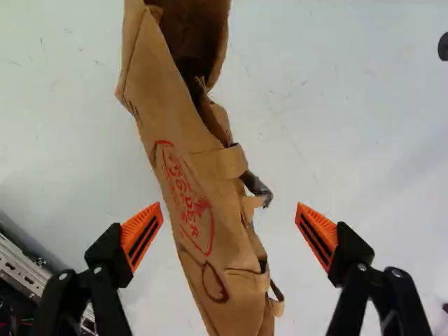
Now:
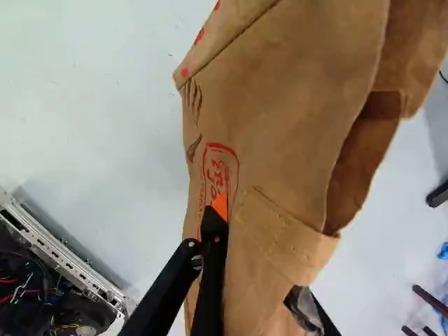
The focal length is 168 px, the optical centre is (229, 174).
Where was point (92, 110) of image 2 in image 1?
[67, 101]
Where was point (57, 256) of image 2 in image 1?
[32, 282]
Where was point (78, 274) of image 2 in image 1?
hidden
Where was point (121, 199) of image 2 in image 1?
[108, 213]
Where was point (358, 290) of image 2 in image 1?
hidden
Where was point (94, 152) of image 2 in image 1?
[73, 155]
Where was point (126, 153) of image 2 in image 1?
[112, 156]
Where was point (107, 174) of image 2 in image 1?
[90, 182]
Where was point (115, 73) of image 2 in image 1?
[95, 50]
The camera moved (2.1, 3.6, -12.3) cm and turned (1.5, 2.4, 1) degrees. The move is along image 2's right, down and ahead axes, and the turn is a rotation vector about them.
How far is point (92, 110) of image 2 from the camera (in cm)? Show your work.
Match in image 1: (67, 101)
Lens distortion: small
With the camera's turn undone = (67, 101) rotated by (-1.5, -2.4, -1) degrees = (53, 106)
Shift in x = 53 - 92 = -39 px
Pixels from centre = 53 - 229 = -176 px
Depth = (focal length · move right - pixels from centre · move ahead) / shift = (168 · 2.1 - (-176) · (-12.3)) / (-39) = (352.8 - 2164.8) / (-39) = -1812 / (-39) = 46.5 cm
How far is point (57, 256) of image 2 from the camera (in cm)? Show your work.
Match in image 1: (32, 282)
Lens distortion: too large to triangulate
Depth by eye ≈ 46.6 cm
